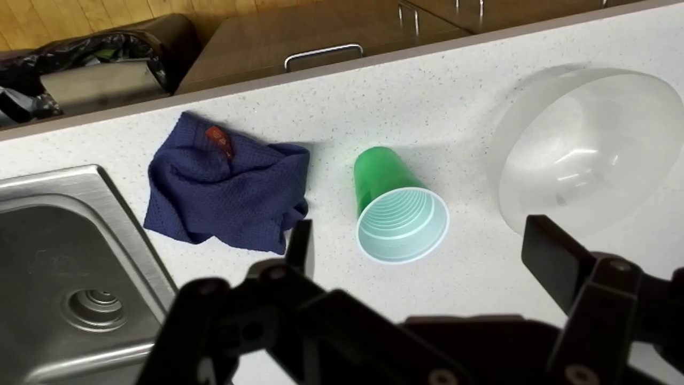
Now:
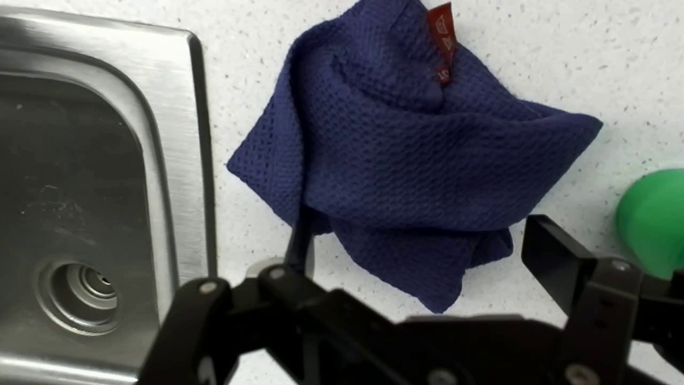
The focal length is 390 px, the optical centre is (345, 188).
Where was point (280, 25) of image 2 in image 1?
[141, 147]
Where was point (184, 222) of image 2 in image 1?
[136, 254]
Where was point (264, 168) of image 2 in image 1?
[161, 224]
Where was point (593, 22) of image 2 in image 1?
[295, 99]
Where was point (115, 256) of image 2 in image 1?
[105, 277]
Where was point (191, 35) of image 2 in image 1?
[96, 166]
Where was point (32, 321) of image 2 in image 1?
[69, 335]
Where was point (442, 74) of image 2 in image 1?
[227, 153]
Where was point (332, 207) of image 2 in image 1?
[202, 230]
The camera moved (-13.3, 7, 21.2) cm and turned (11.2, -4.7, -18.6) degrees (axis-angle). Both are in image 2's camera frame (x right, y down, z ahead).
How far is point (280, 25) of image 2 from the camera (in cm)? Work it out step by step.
In image 1: (141, 147)
Lens distortion: small
Without the rotation = (141, 147) rotated by (-11.2, 4.7, 18.6) degrees = (193, 168)
Disparity in y = 168 - 25 = 143 px
Pixels from centre = 168 - 188 = -20 px
Depth = (focal length * move down - pixels from centre * move ahead) / disparity = (390 * 7 - (-20) * 21.2) / 143 = (2730 - (-424)) / 143 = 3154 / 143 = 22.1 cm
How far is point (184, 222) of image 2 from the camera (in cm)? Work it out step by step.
In image 1: (136, 254)
Lens distortion: small
Without the rotation = (136, 254) rotated by (-11.2, 4.7, 18.6) degrees = (147, 264)
Disparity in y = 264 - 222 = 42 px
Pixels from centre = 264 - 188 = 76 px
Depth = (focal length * move down - pixels from centre * move ahead) / disparity = (390 * 7 - 76 * 21.2) / 42 = (2730 - 1611.2) / 42 = 1118.8 / 42 = 26.6 cm
